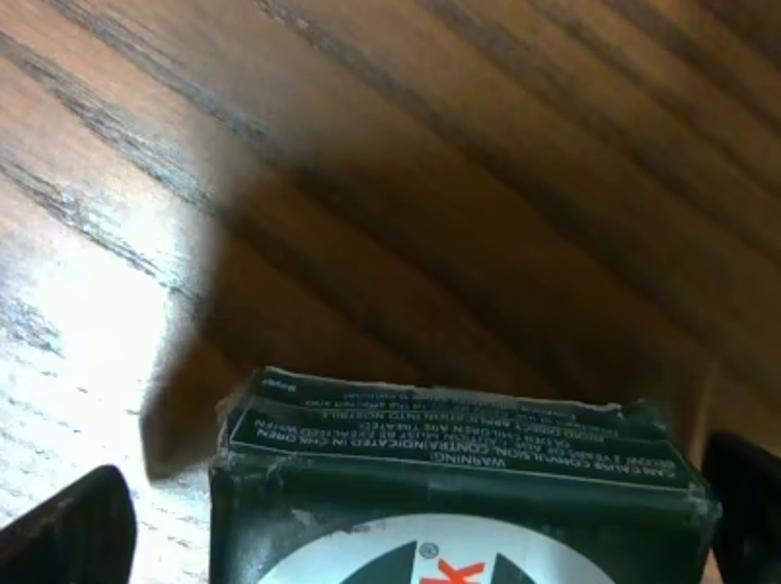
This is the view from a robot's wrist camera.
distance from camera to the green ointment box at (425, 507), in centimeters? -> 7.1 centimeters
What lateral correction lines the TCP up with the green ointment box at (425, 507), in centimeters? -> Right by 0.4 centimeters
